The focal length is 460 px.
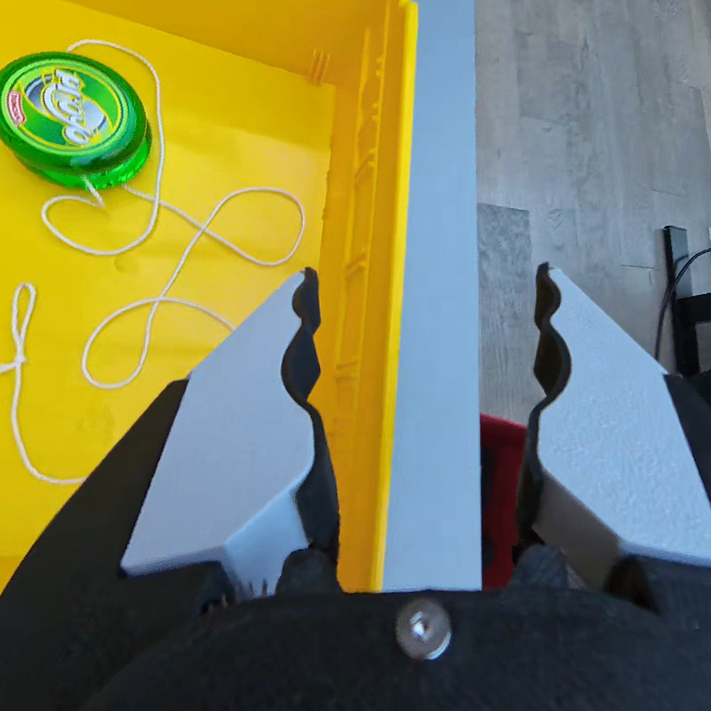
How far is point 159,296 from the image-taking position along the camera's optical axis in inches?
9.51

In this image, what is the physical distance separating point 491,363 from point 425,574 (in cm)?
90.6

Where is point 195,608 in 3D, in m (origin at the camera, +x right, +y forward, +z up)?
(-0.018, 0.063, -0.030)

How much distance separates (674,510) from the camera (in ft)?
0.203

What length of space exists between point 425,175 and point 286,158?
88mm

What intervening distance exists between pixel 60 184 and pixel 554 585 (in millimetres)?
262

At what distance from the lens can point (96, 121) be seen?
0.215 m

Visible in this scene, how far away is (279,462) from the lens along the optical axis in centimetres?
7.9

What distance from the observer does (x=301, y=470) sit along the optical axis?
0.077 metres

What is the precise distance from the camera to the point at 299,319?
0.110m

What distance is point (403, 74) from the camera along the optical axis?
17.6 centimetres

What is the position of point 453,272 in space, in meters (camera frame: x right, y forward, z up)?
(0.065, 0.286, 0.054)

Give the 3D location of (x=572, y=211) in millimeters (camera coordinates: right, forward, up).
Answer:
(637, 1224, 421)

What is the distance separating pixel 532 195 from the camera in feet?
3.916

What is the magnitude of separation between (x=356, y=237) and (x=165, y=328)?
10.5cm

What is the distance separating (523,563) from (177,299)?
21.9cm

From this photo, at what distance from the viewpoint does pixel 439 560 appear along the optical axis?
270mm
